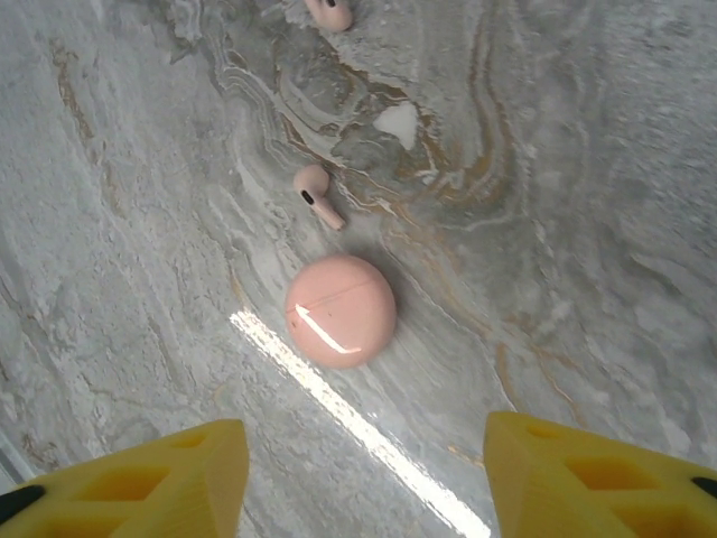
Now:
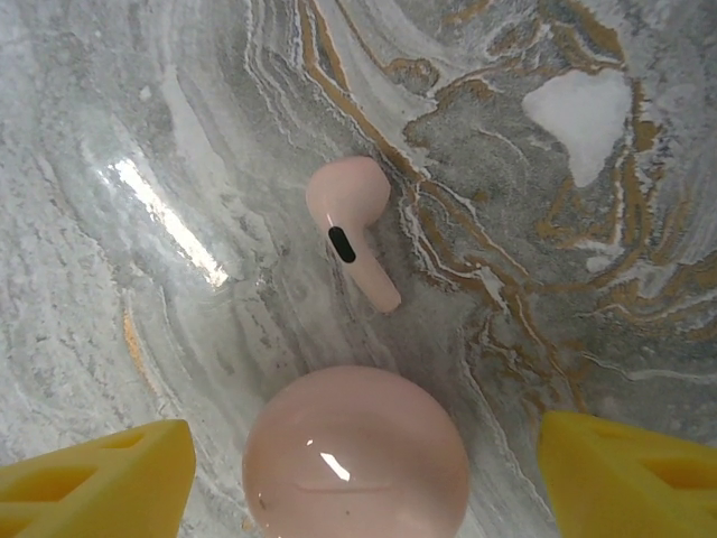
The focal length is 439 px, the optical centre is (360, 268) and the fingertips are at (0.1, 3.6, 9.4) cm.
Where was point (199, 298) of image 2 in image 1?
[262, 254]
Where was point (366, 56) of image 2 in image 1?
[310, 129]
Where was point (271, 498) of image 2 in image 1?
[297, 319]
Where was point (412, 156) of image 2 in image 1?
[336, 161]
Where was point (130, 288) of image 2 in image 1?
[232, 259]
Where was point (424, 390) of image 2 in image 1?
[366, 261]
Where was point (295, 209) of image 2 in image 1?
[294, 199]
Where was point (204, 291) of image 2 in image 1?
[263, 250]
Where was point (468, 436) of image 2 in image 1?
[399, 288]
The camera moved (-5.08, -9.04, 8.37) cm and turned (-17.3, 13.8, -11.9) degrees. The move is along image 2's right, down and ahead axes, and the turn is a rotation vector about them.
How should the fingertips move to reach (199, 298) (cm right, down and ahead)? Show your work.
In image 1: (262, 254)
Lens distortion: small
Without the rotation = (262, 254) rotated by (17.3, -13.8, 11.9) degrees = (152, 72)
Shift in y = 72 - 298 = -226 px
Pixels from centre = 72 - 268 = -196 px
Depth = (focal length · move down - pixels from centre · move ahead) / shift = (439 · (-9.04) - (-196) · 8.37) / (-226) = (-3968.56 - (-1640.52)) / (-226) = -2328.04 / (-226) = 10.3 cm
Right of the camera = (x - centre x) · depth / focal length = (199 - 360) · 10.3 / 439 = -3.8 cm
Down from the camera = (y - centre y) · depth / focal length = (298 - 268) · 10.3 / 439 = 0.7 cm
From the fingertips = (right, down, depth) - fingertips = (-3.8, 0.7, 10.3) - (0.1, 3.6, 9.4) = (-3.9, -2.9, 0.9) cm
Would closing now pinch that exact spot? no
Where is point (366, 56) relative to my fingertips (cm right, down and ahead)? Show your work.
In image 1: (310, 129)
Lens distortion: small
Without the rotation = (310, 129) rotated by (17.3, -13.8, 11.9) degrees = (233, -74)
Shift in x = 233 - 366 = -133 px
Pixels from centre = 233 - 360 = -127 px
Depth = (focal length · move right - pixels from centre · move ahead) / shift = (439 · (-5.08) - (-127) · 8.37) / (-133) = (-2230.12 - (-1062.99)) / (-133) = -1167.13 / (-133) = 8.8 cm
Right of the camera = (x - centre x) · depth / focal length = (366 - 360) · 8.8 / 439 = 0.1 cm
Down from the camera = (y - centre y) · depth / focal length = (56 - 268) · 8.8 / 439 = -4.2 cm
From the fingertips = (right, down, depth) - fingertips = (0.1, -4.2, 8.8) - (0.1, 3.6, 9.4) = (0.0, -7.8, -0.6) cm
Would closing now pinch that exact spot? no
